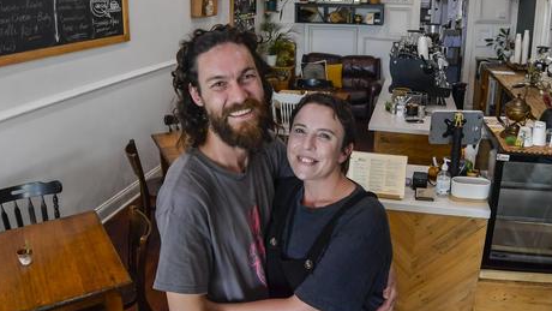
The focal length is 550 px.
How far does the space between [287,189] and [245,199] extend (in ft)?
0.57

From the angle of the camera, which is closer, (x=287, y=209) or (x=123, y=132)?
(x=287, y=209)

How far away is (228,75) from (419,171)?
76.1 inches

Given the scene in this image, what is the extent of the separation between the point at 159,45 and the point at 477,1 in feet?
17.2

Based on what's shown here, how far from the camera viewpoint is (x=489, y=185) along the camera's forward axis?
2692 mm

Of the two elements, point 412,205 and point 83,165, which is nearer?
point 412,205

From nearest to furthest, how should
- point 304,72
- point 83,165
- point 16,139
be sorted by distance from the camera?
point 16,139, point 83,165, point 304,72

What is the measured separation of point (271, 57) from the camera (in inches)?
325

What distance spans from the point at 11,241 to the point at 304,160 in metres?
1.83

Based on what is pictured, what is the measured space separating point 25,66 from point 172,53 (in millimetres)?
2180

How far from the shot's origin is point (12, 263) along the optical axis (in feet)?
8.02

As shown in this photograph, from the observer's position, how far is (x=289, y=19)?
349 inches

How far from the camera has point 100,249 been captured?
2550 millimetres

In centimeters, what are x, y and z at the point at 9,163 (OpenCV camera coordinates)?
(-166, 5, 354)

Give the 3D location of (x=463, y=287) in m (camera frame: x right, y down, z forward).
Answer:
(0.99, 0.69, 2.79)

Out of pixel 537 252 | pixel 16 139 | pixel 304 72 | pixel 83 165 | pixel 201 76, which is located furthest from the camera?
pixel 304 72

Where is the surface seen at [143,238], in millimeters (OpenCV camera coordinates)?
(-595, 374, 2518)

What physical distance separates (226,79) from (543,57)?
539 cm

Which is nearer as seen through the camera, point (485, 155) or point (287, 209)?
point (287, 209)

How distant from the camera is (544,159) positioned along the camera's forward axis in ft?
8.00

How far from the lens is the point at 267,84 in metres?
1.68

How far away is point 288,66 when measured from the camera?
8442mm

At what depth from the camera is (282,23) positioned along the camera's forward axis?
8897 mm
